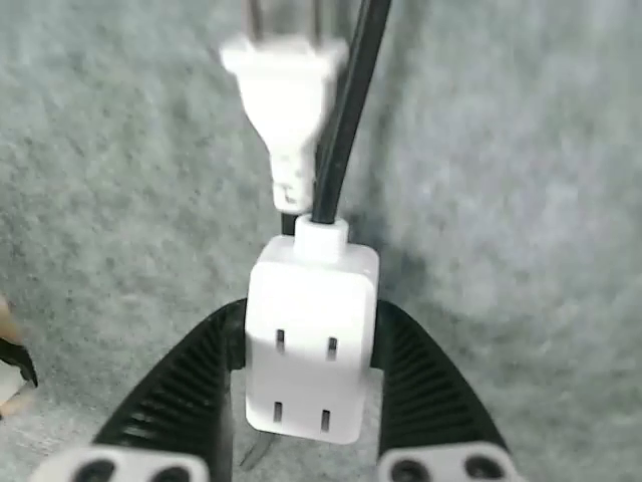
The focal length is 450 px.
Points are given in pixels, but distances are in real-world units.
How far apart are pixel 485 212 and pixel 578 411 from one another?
69 millimetres

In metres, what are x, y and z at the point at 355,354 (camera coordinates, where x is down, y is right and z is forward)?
(0.027, 0.006, 0.108)

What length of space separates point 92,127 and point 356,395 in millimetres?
101

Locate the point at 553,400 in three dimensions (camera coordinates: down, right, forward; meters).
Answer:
(0.046, 0.064, 0.131)

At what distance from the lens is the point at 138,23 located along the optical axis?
0.108 metres

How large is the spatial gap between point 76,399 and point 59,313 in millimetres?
50

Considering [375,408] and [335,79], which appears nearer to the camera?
[335,79]

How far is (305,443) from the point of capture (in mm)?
171

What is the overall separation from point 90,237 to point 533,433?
0.499ft

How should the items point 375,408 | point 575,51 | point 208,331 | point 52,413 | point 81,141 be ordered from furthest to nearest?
point 52,413
point 375,408
point 81,141
point 208,331
point 575,51

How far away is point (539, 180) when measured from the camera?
0.102 metres

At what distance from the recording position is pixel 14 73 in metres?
0.124

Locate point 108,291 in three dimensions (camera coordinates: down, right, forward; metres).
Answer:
(0.017, -0.077, 0.158)

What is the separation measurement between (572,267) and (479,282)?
0.022 meters

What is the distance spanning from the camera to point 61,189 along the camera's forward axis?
0.461 feet

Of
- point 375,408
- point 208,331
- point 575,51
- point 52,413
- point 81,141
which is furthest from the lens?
point 52,413

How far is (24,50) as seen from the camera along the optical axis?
0.393 feet

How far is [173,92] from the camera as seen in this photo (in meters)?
0.114

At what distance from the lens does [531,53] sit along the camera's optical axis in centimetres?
9.0

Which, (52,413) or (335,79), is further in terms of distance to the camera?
(52,413)

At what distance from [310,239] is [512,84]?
5.4cm

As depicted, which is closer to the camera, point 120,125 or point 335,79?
point 335,79

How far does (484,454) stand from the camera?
0.076 metres
